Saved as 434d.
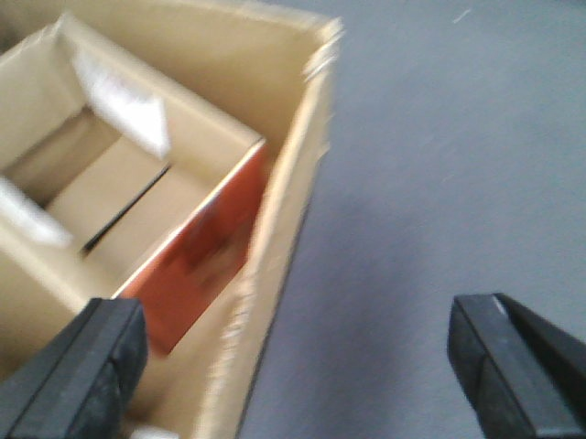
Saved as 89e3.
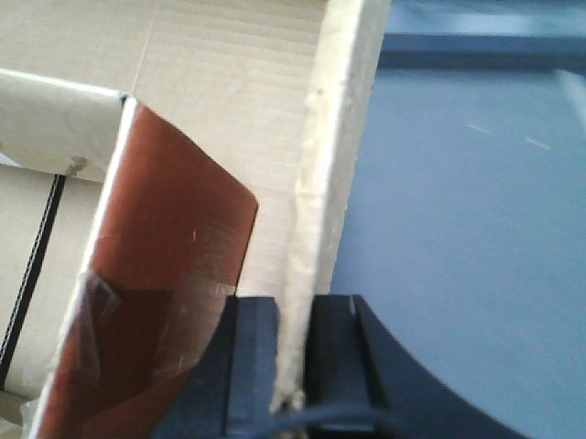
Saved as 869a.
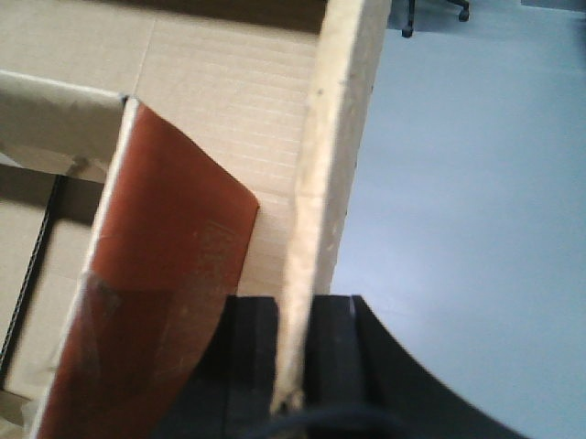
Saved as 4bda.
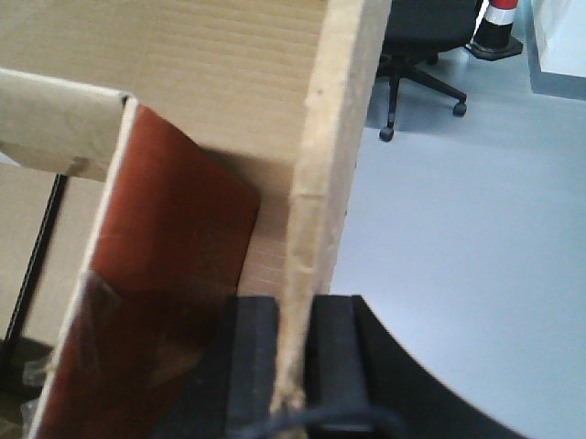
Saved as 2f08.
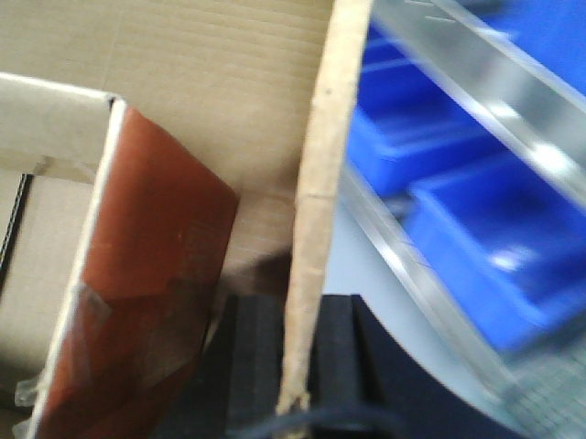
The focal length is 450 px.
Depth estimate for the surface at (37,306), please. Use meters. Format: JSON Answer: {"value_m": 0.27}
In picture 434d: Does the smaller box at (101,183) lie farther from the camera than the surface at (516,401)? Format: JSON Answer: {"value": true}
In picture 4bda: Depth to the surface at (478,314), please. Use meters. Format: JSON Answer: {"value_m": 1.07}
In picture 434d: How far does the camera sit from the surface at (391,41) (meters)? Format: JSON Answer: {"value_m": 0.61}
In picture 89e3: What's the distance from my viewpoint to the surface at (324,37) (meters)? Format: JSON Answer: {"value_m": 0.10}
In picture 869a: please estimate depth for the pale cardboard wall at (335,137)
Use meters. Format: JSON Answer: {"value_m": 0.12}
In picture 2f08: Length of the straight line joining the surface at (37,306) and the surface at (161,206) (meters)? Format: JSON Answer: {"value_m": 0.17}
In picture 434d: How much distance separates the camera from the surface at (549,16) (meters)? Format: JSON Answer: {"value_m": 0.65}
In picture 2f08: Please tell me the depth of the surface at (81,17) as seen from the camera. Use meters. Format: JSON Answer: {"value_m": 0.30}
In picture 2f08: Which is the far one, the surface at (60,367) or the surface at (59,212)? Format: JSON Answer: {"value": "surface at (59,212)"}
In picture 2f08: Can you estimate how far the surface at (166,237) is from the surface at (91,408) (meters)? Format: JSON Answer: {"value_m": 0.06}
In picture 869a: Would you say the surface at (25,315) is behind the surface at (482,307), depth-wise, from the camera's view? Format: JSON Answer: {"value": false}
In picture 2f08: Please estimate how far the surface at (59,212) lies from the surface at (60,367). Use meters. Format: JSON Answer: {"value_m": 0.20}
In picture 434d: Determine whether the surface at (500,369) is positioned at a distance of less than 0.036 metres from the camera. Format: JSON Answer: {"value": false}
